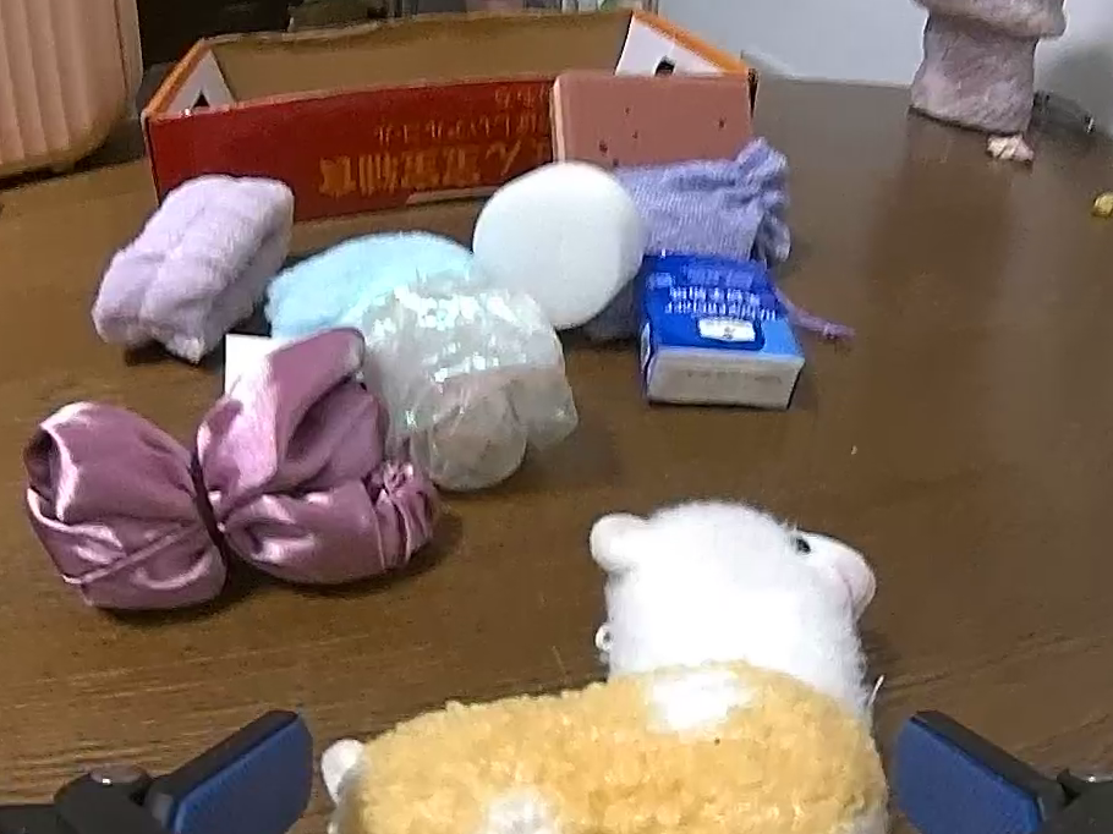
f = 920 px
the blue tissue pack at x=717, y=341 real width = 5.5 centimeters
